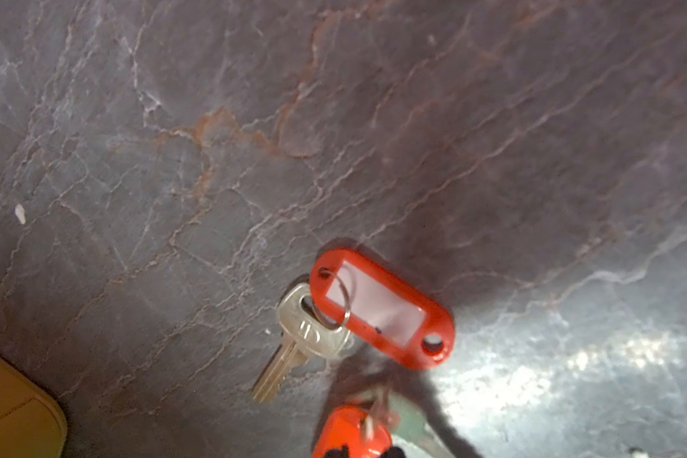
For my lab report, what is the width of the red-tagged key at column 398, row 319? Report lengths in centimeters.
2 cm.

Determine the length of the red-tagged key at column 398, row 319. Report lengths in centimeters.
5 cm.

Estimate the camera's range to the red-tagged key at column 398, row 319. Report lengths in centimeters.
12 cm.

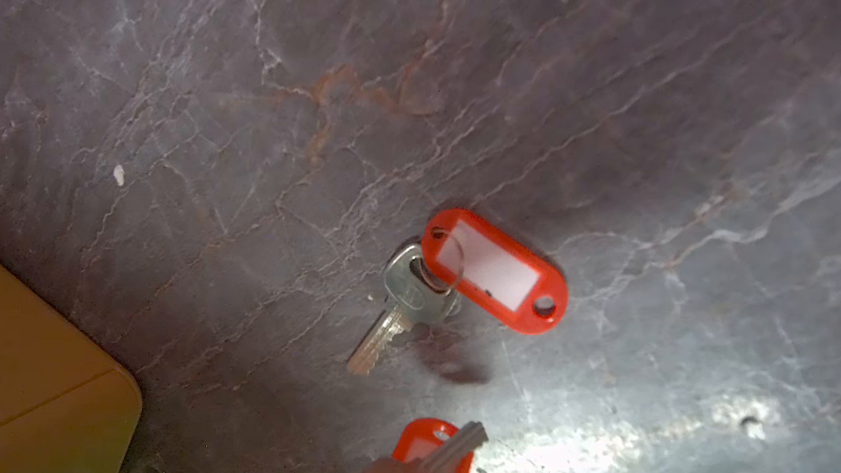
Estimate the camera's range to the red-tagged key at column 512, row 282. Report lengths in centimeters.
14 cm.

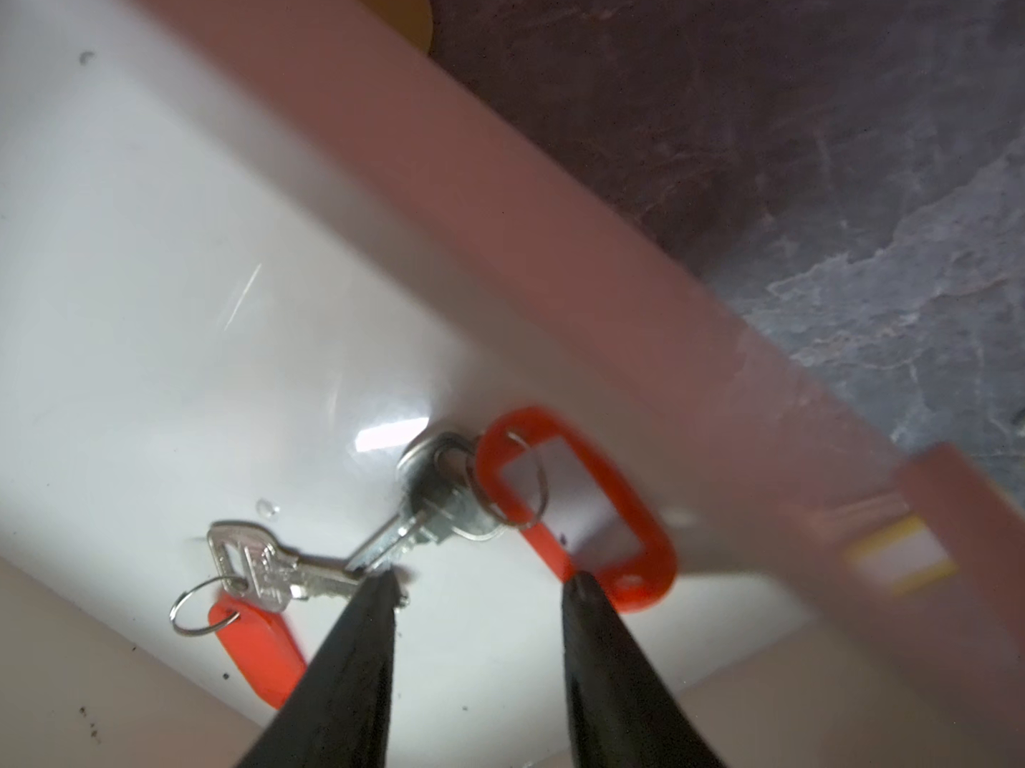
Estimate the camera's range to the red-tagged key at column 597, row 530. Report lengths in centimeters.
9 cm.

